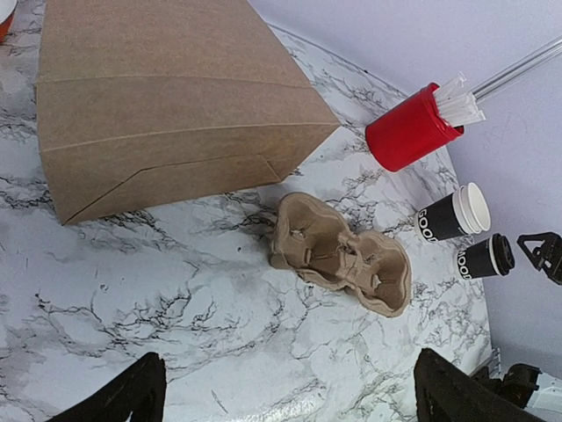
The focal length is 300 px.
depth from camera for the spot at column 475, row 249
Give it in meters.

0.528 meters

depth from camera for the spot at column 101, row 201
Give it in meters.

0.212 meters

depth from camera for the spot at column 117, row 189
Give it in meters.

0.206 meters

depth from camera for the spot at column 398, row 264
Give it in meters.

0.386 meters

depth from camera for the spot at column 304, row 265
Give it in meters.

0.347 meters

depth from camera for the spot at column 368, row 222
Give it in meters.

0.442 meters

